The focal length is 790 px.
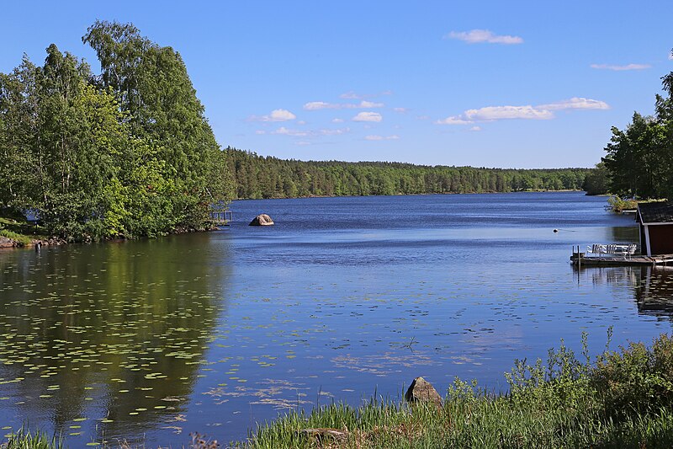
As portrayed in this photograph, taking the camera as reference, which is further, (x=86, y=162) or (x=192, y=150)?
(x=192, y=150)

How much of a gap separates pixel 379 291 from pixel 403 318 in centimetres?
775

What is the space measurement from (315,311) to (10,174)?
43739 millimetres

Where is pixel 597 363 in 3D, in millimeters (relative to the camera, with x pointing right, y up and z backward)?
(4613, -2452, -13938)

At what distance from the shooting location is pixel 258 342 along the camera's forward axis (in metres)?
22.7

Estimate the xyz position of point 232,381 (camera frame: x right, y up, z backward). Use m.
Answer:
(-2.36, -3.55, -17.92)

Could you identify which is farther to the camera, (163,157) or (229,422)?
(163,157)

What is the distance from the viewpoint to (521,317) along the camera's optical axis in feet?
89.1

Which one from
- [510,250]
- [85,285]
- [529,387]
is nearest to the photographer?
[529,387]

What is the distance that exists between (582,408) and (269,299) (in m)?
21.4

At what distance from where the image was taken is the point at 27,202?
208 feet

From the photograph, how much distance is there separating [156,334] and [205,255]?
30.9 metres

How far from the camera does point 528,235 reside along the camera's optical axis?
75.9m

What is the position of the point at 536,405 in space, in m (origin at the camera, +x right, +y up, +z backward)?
(3.17, -2.87, -12.52)

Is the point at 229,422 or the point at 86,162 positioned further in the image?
the point at 86,162

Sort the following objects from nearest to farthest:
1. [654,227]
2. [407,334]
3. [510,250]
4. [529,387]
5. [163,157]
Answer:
[529,387] → [407,334] → [654,227] → [510,250] → [163,157]

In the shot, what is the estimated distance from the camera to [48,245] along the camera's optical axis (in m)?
60.8

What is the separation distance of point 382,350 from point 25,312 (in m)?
14.1

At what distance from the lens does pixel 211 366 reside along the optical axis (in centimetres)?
1944

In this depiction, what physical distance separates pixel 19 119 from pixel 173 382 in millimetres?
58559

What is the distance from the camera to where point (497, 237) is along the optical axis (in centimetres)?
7338

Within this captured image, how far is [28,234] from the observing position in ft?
211

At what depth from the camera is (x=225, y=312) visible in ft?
93.6
